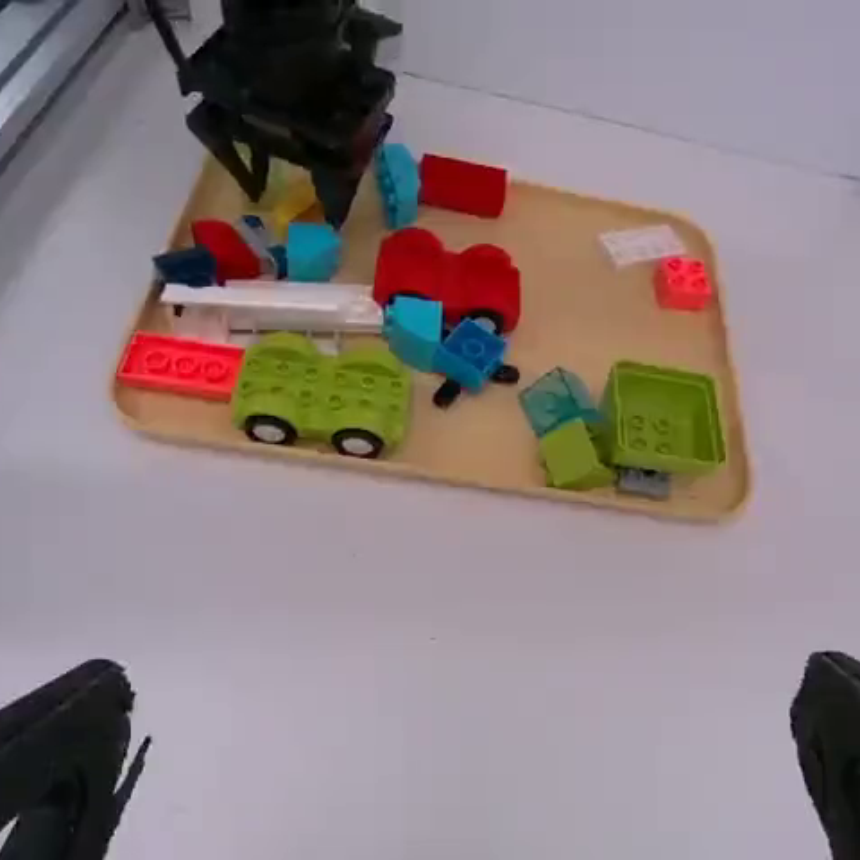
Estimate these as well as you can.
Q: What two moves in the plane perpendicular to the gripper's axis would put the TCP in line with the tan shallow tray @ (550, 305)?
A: right: 5.9cm, down: 5.8cm
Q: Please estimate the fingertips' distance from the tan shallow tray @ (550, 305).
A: about 41.9cm
